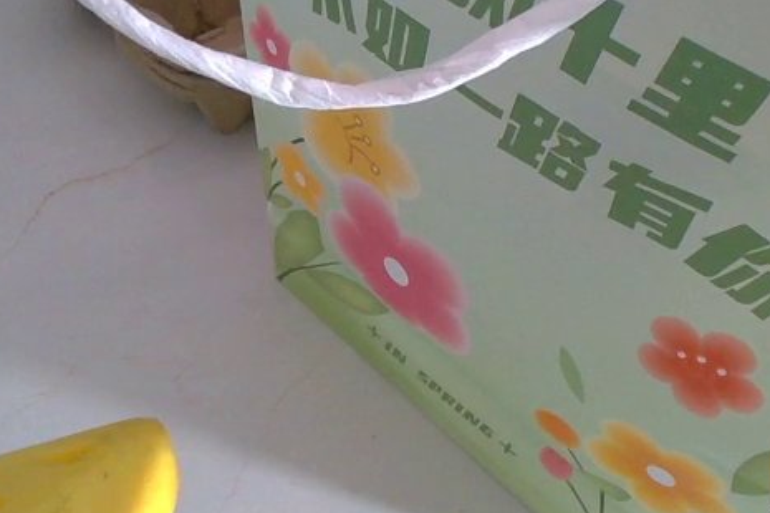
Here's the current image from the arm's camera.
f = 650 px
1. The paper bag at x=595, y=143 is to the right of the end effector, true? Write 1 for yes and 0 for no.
1
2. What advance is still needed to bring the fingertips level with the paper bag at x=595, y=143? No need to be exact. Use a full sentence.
Along where the gripper points, the separation between its tips and the paper bag at x=595, y=143 is 6 centimetres.
